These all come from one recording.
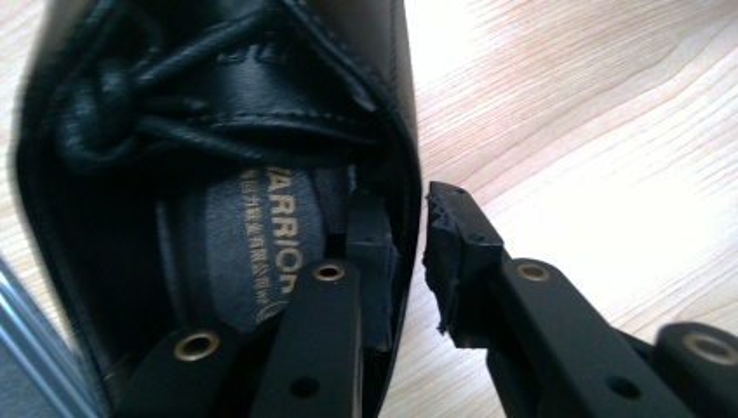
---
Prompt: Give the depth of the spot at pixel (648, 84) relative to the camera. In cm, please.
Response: ~17.7 cm

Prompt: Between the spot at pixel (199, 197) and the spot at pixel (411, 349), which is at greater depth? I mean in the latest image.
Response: the spot at pixel (411, 349)

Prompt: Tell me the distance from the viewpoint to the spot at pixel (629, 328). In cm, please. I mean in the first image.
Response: ~19.6 cm

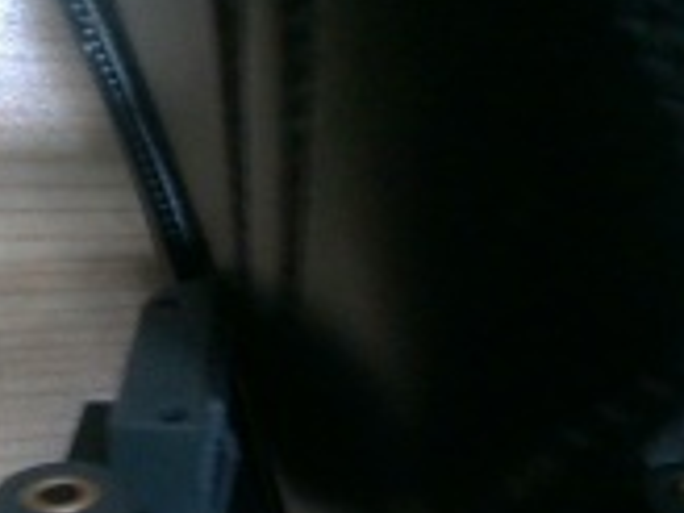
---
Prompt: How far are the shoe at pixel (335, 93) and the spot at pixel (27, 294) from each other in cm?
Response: ~7.8 cm

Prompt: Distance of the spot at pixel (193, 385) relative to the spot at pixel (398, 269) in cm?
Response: ~2.7 cm

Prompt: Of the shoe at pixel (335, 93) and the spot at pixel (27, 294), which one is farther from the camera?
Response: the spot at pixel (27, 294)

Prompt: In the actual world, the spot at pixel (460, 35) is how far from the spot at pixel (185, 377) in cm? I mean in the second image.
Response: ~4.4 cm

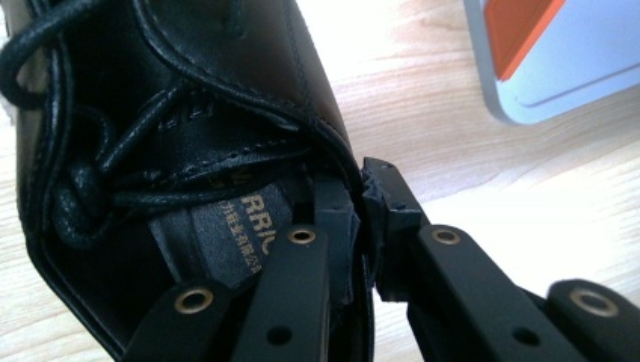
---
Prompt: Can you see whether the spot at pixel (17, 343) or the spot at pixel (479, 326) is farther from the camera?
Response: the spot at pixel (17, 343)

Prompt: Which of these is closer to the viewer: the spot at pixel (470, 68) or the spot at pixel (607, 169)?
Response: the spot at pixel (470, 68)

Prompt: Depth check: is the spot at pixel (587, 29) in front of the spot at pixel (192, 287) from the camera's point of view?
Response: no

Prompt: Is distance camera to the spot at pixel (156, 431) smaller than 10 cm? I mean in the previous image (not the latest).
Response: yes

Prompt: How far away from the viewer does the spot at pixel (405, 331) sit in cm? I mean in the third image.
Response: ~21.4 cm

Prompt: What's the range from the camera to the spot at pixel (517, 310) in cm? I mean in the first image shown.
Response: ~6.7 cm

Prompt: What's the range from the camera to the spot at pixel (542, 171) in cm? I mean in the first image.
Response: ~17.8 cm

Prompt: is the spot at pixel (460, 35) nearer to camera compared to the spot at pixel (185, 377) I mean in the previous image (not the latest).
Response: yes

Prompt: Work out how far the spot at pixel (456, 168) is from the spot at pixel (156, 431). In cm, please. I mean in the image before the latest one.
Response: ~3.6 cm

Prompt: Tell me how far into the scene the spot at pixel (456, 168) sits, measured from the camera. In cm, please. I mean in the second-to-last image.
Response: ~6.2 cm

